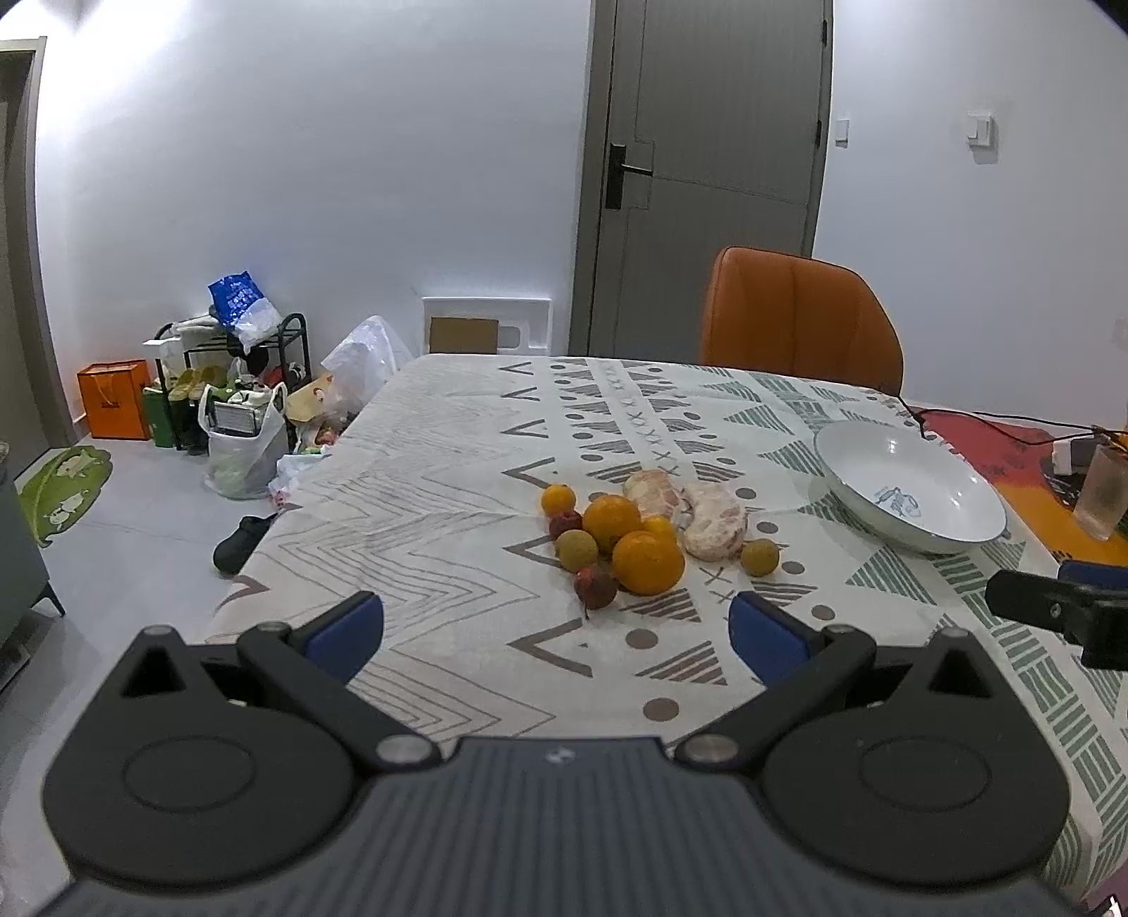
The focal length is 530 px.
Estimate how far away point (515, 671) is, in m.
0.251
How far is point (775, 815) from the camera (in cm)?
4.5
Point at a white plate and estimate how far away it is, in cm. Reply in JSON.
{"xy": [918, 494], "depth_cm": 42.7}
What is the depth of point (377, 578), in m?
0.303
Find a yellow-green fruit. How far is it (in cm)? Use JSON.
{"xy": [577, 549], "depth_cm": 31.8}
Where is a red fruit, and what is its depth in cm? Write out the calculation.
Position in the image: (597, 587)
Opposite edges: (583, 568), (607, 605)
Size in the image = sqrt((607 - 583)^2 + (605 - 568)^2) = 44 px
Real size: about 2.5 cm
Depth = focal length * real size / size in the image = 530 * 2.5 / 44 = 30.1 cm
